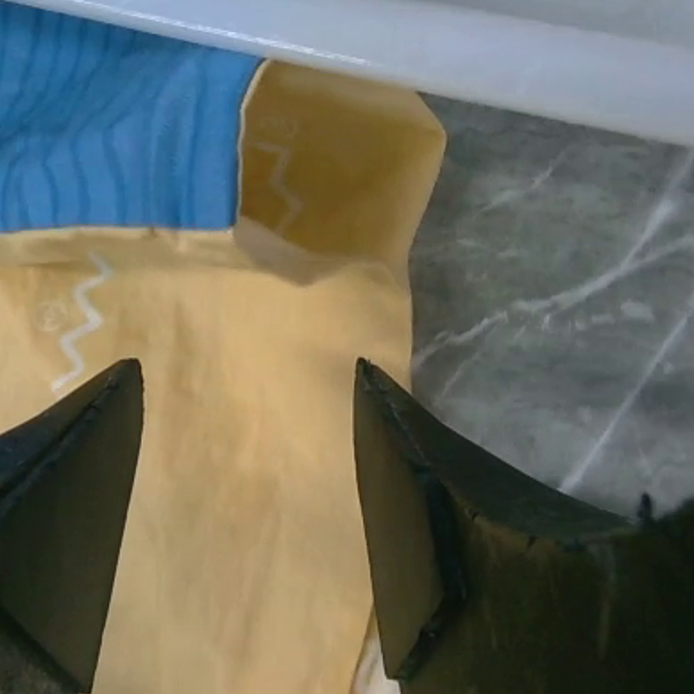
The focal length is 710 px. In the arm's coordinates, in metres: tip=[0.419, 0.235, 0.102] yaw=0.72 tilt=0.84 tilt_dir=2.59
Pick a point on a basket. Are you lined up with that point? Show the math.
Basket: at (646, 0)
Going straight down, the gripper lands at: (314, 339)
Error right in the image ≈ 0.088 m
Error up in the image ≈ 0.094 m
Image right, in the arm's axes = (cos(yaw), sin(yaw)) = (cos(0.72), sin(0.72)) = (0.752, 0.659)
Image up, in the arm's axes = (-sin(yaw), cos(yaw)) = (-0.659, 0.752)
Move = error right × image right + error up × image up = 0.088 × (0.752, 0.659) + 0.094 × (-0.659, 0.752) = (0.004, 0.129) m
New position = tip + move = (0.419, 0.235) + (0.004, 0.129) = (0.423, 0.364) m
Distance to move = √(0.004² + 0.129²) = 0.129 m
Lined up (within 0.02 m)? 0.129 ≥ 0.02, so no
